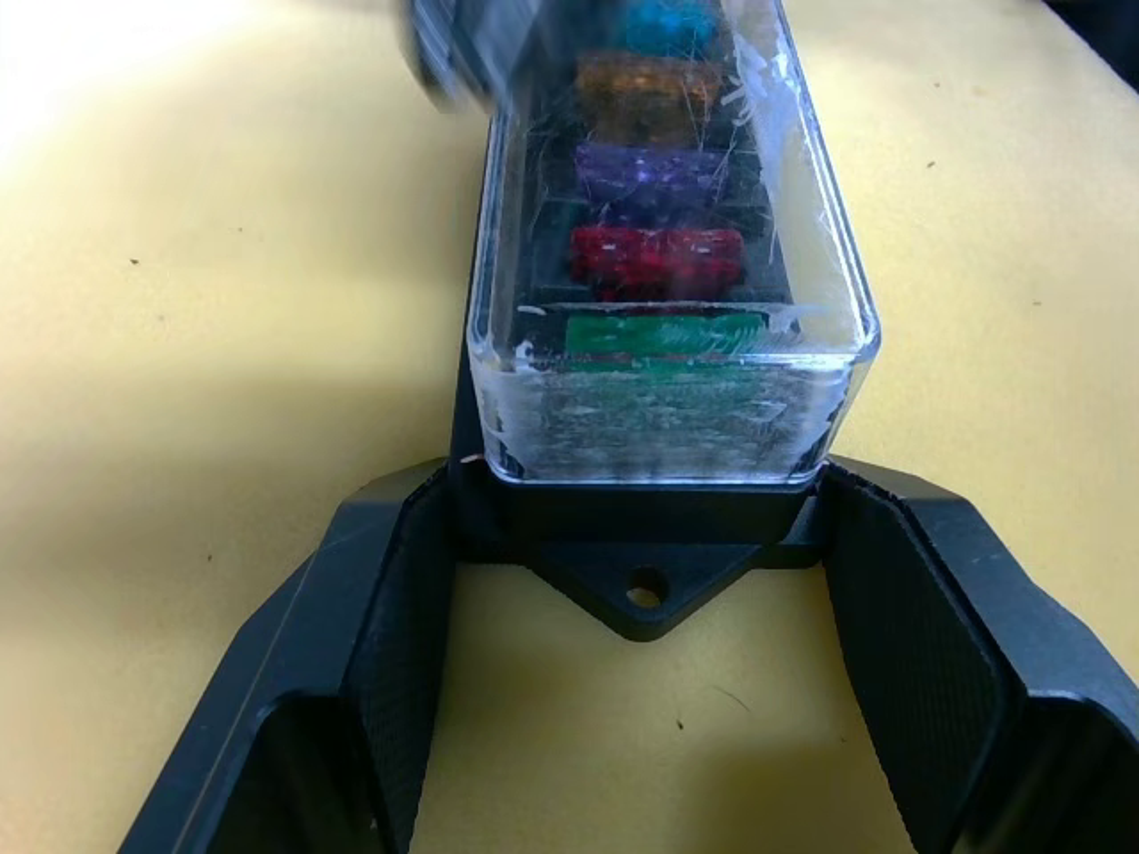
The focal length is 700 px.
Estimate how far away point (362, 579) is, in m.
0.065
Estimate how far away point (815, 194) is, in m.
0.083
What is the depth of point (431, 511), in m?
0.080
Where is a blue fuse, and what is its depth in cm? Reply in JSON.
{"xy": [662, 27], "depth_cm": 10.3}
